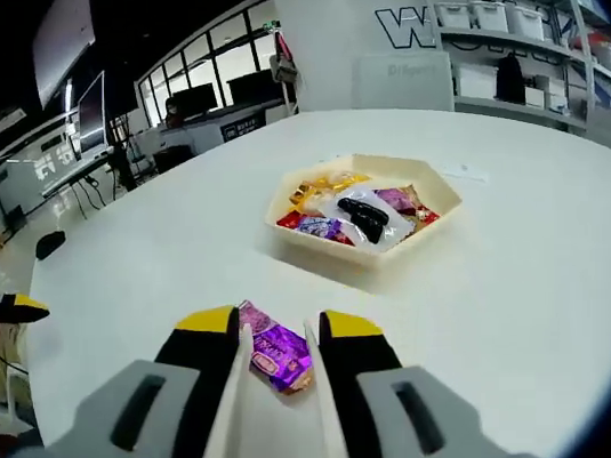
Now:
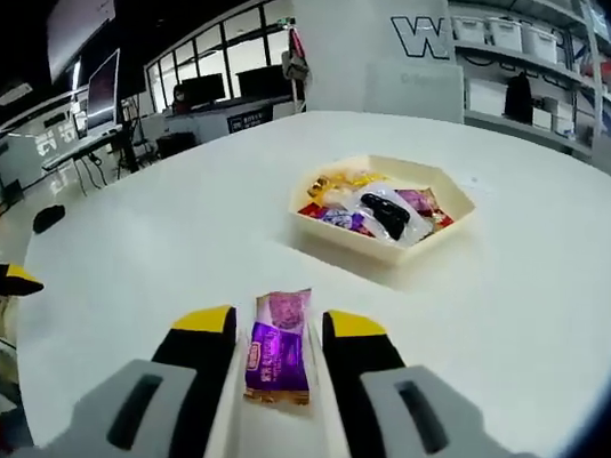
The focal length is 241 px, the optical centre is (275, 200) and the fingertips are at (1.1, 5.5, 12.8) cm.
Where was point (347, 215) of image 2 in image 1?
[324, 222]
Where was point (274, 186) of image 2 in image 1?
[259, 196]
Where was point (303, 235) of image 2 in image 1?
[285, 245]
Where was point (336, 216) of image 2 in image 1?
[312, 224]
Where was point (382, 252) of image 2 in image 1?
[360, 258]
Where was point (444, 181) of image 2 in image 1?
[429, 174]
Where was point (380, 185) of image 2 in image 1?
[361, 187]
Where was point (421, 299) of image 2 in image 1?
[404, 302]
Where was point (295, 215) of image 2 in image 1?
[273, 226]
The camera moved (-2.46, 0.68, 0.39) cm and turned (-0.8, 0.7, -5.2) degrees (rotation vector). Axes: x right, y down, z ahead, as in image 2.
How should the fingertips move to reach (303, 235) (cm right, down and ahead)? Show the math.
Same point in image 1: (285, 245)
Lens distortion: small
Without the rotation = (285, 245) rotated by (0.8, -0.7, 5.2) degrees = (278, 242)
Parallax in x = 278 - 303 = -25 px
Pixels from centre = 278 - 275 = 3 px
Depth = (focal length * move right - pixels from centre * move ahead) / parallax = (241 * (-2.46) - 3 * 0.39) / (-25) = (-592.86 - 1.17) / (-25) = -594.03 / (-25) = 23.8 cm
Right of the camera = (x - centre x) * depth / focal length = (303 - 275) * 23.8 / 241 = 2.8 cm
Down from the camera = (y - centre y) * depth / focal length = (235 - 200) * 23.8 / 241 = 3.5 cm
From the fingertips = (right, down, depth) - fingertips = (2.8, 3.5, 23.8) - (1.1, 5.5, 12.8) = (1.7, -2.0, 11.0) cm
Between the fingers? no
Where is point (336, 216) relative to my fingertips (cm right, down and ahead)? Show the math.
Same point in image 1: (312, 224)
Lens distortion: small
Without the rotation = (312, 224) rotated by (0.8, -0.7, 5.2) degrees = (307, 224)
Parallax in x = 307 - 336 = -29 px
Pixels from centre = 307 - 275 = 32 px
Depth = (focal length * move right - pixels from centre * move ahead) / parallax = (241 * (-2.46) - 32 * 0.39) / (-29) = (-592.86 - 12.48) / (-29) = -605.34 / (-29) = 20.9 cm
Right of the camera = (x - centre x) * depth / focal length = (336 - 275) * 20.9 / 241 = 5.3 cm
Down from the camera = (y - centre y) * depth / focal length = (216 - 200) * 20.9 / 241 = 1.4 cm
From the fingertips = (right, down, depth) - fingertips = (5.3, 1.4, 20.9) - (1.1, 5.5, 12.8) = (4.2, -4.1, 8.1) cm
Between the fingers? no
